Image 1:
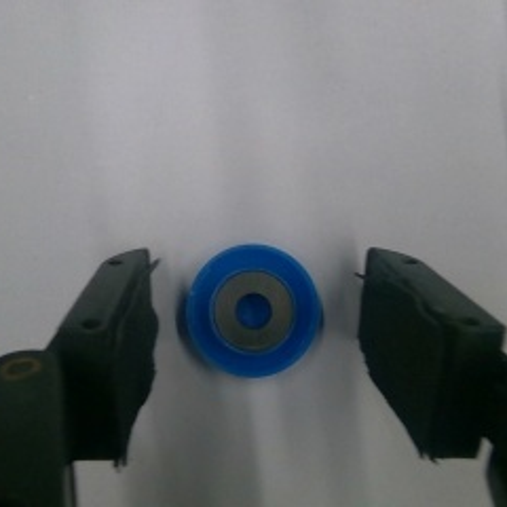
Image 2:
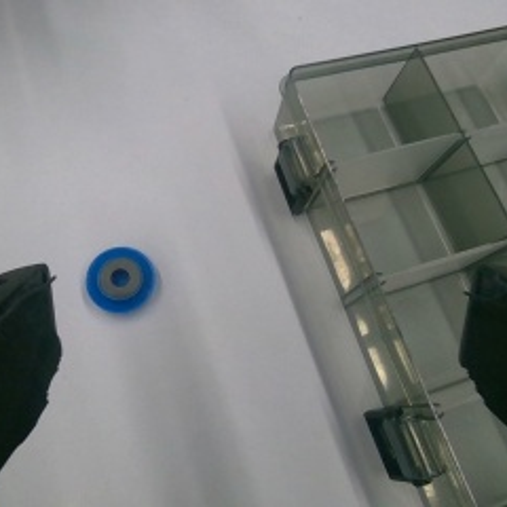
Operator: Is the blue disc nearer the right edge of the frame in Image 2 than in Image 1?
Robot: no
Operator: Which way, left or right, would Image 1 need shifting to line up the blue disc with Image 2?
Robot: left
